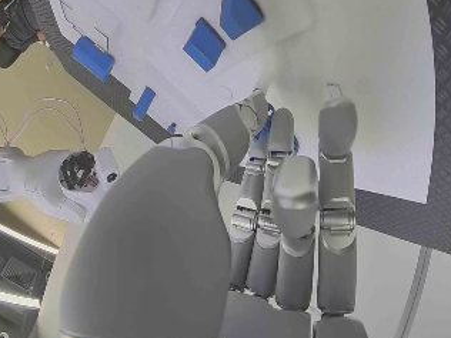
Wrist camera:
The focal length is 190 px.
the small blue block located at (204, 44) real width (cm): 2.0
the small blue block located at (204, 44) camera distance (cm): 11.0
